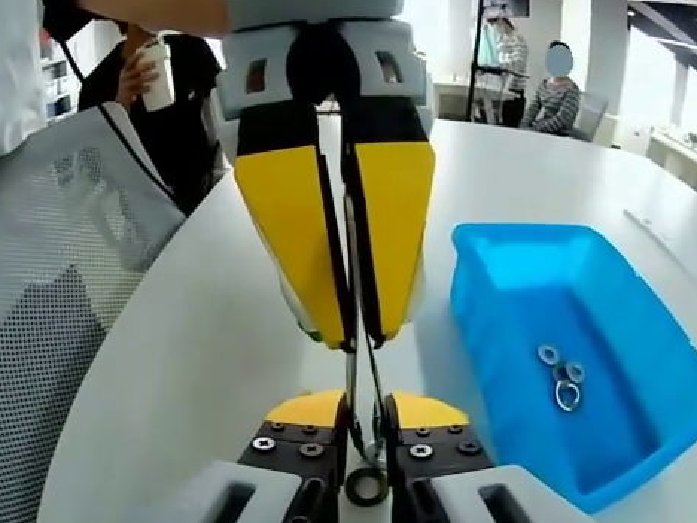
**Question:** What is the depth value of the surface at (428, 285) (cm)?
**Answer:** 21.8 cm

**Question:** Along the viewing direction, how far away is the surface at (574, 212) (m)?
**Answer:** 0.313 m

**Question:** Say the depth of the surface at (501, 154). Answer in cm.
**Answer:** 48.2 cm

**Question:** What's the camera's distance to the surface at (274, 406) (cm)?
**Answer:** 14.6 cm

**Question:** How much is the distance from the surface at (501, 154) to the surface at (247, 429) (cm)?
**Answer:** 54.2 cm

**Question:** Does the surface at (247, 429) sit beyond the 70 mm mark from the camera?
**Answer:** Yes

